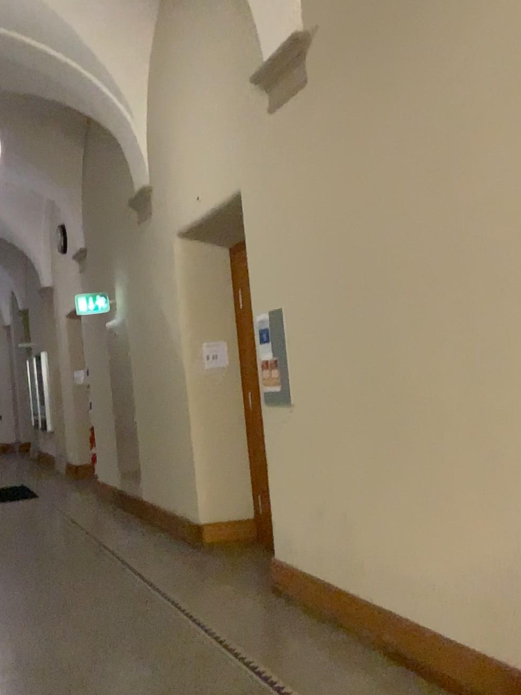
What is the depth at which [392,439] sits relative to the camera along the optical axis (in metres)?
4.09

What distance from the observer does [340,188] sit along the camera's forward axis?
14.3 ft

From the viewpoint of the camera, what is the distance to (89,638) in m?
4.82

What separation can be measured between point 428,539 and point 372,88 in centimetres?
210

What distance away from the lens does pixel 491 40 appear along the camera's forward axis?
3.17 meters

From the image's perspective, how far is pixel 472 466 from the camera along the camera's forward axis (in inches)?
138

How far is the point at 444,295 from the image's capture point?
360 centimetres

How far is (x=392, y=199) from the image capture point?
3.91m

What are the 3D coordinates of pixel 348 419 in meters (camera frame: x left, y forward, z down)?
(-0.47, 4.49, 0.38)

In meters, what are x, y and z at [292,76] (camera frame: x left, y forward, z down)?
(-0.18, 4.75, -1.52)

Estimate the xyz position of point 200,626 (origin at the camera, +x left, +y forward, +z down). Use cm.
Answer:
(35, 489, 162)

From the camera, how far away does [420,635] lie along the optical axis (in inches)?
154

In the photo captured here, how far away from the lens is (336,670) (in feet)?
13.3
